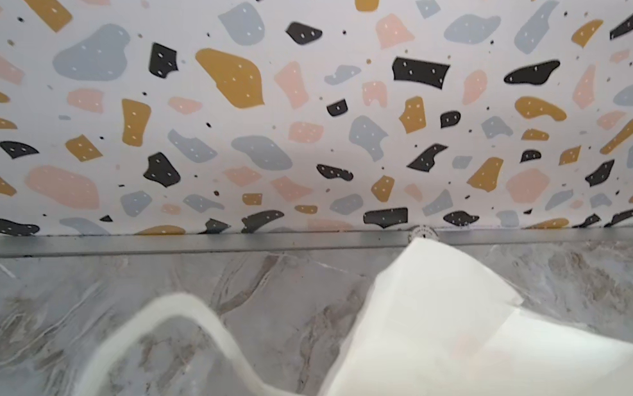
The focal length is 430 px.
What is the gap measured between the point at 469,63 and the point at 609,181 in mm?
283

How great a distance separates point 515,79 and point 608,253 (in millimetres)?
292

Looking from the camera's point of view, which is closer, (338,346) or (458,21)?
(458,21)

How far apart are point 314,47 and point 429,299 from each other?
0.767 feet

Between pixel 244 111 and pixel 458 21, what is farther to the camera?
pixel 244 111

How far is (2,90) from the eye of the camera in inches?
14.85

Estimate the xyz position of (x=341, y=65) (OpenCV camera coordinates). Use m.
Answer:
(0.024, -0.103, 0.375)

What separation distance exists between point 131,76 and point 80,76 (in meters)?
0.036

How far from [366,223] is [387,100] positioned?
17.7 centimetres

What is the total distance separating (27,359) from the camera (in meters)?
0.415

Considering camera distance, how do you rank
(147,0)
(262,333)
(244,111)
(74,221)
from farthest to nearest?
1. (74,221)
2. (262,333)
3. (244,111)
4. (147,0)

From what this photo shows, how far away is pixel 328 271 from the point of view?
1.578 feet

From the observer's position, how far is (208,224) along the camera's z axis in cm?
51.7

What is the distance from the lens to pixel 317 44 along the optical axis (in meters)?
0.361

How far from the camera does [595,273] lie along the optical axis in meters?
0.497

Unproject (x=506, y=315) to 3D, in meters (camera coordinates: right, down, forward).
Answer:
(0.087, 0.050, 0.183)

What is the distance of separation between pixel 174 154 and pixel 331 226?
0.635ft

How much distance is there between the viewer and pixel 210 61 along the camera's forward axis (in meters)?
0.368

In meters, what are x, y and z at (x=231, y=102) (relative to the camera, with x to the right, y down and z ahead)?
(-0.070, -0.076, 0.398)

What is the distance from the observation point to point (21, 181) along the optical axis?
1.475ft

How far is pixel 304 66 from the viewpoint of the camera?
14.77 inches

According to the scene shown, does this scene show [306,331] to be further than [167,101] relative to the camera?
Yes

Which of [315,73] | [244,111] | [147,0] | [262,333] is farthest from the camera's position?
[262,333]
